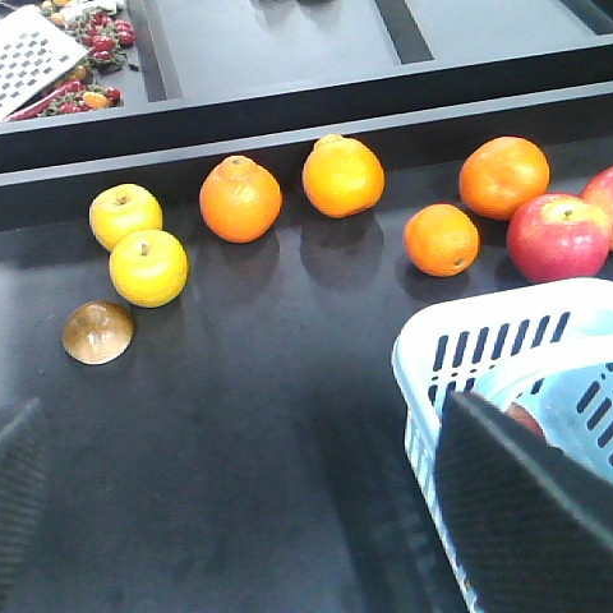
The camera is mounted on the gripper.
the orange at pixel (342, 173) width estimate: 92 mm
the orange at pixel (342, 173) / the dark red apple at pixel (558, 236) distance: 223 mm
